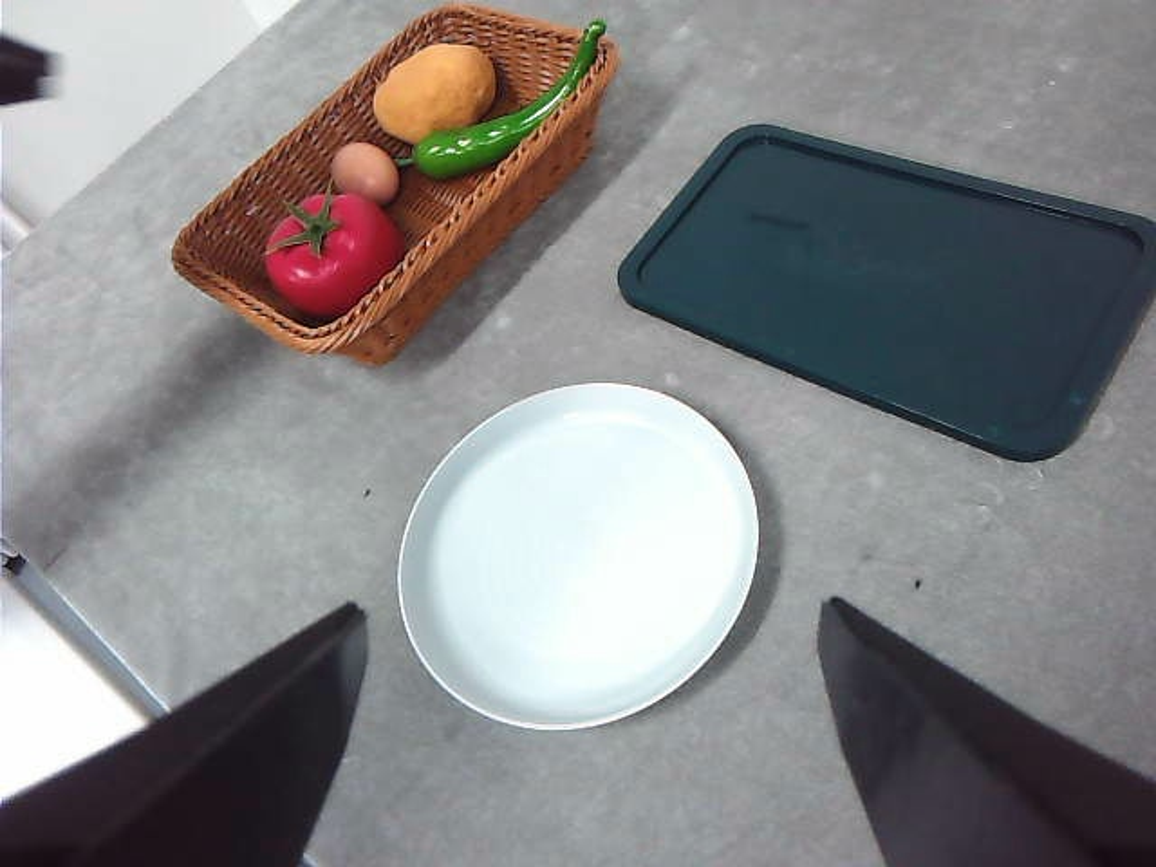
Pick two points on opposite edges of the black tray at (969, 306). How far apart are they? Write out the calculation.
True size ≈ 26.5 cm
Edge pixels: (687, 186), (1119, 355)
Size in the image = √((1119 − 687)² + (355 − 186)²) = 464 px
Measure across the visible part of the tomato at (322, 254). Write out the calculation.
True size ≈ 8.3 cm
Edge pixels: (282, 295), (373, 204)
Size in the image = √((373 − 282)² + (295 − 204)²) = 129 px
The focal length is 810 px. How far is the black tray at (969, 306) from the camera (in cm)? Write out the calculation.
Distance from the camera = focal length × true size ÷ size in the image = 810 × 26.5 ÷ 464 = 46.3 cm
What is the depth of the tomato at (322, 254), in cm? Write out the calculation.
Distance from the camera = focal length × true size ÷ size in the image = 810 × 8.3 ÷ 129 = 52.1 cm
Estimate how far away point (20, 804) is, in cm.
7.2
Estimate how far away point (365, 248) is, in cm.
52.1
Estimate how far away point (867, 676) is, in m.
0.103
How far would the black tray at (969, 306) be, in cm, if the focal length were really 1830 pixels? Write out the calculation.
Distance from the camera = focal length × true size ÷ size in the image = 1830 × 26.5 ÷ 464 = 104.5 cm
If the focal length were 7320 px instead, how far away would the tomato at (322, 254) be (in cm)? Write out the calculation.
Distance from the camera = focal length × true size ÷ size in the image = 7320 × 8.3 ÷ 129 = 471.0 cm
